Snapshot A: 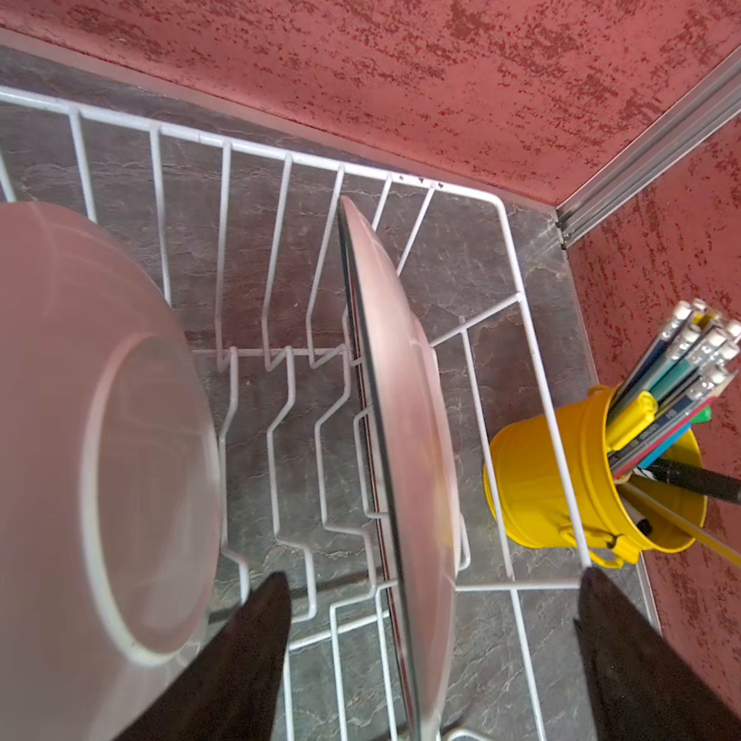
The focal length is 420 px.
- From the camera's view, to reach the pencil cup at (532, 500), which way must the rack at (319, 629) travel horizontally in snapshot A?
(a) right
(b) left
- (a)
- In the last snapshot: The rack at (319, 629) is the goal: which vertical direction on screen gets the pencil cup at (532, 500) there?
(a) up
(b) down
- (b)
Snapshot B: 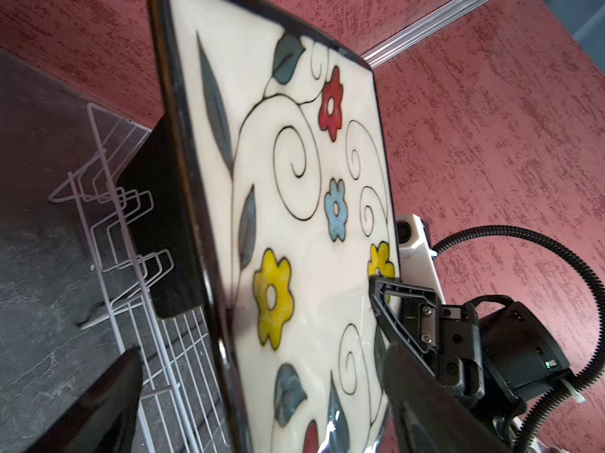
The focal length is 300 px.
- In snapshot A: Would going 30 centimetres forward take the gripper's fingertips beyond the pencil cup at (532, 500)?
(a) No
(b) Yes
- (b)
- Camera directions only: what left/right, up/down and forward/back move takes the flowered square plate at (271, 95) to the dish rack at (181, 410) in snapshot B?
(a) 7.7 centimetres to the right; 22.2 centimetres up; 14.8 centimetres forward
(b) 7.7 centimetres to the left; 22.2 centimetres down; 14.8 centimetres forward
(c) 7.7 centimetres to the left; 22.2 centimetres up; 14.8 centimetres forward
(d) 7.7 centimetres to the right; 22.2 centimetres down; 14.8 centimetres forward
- (b)
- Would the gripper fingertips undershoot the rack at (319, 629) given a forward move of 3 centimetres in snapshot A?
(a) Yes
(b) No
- (a)
